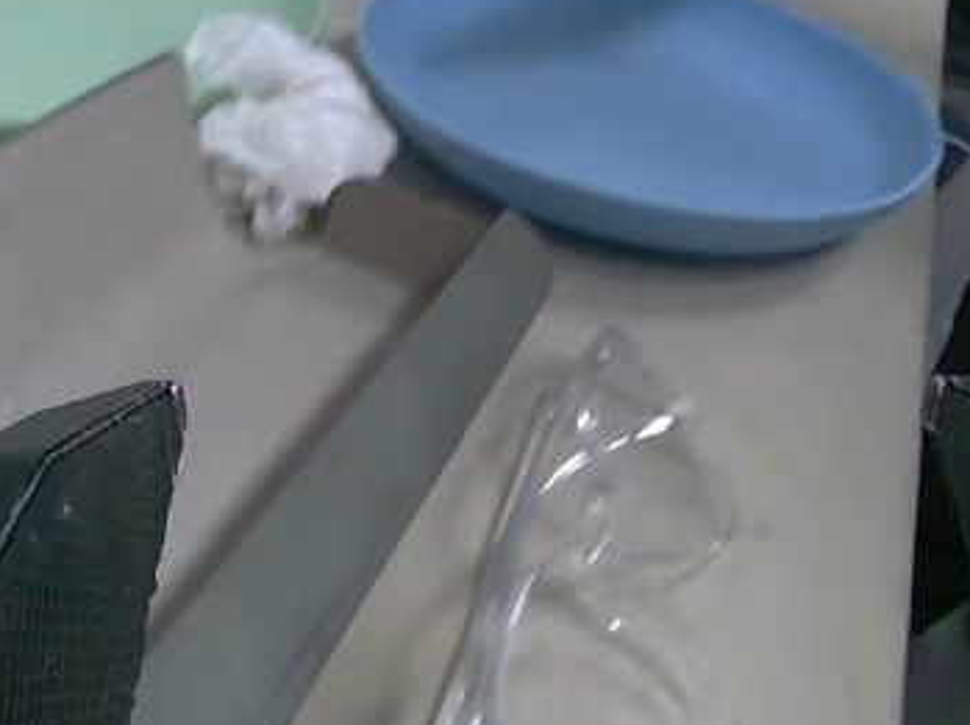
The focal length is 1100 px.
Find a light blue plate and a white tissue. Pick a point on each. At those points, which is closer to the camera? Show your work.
Light blue plate: at (651, 109), depth: about 39.1 cm
White tissue: at (293, 126), depth: about 29.2 cm
Comparison: 29.2 < 39.1
Closer: white tissue
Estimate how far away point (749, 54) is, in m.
0.43
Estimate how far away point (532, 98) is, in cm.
38.1
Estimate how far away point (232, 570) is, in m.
0.17
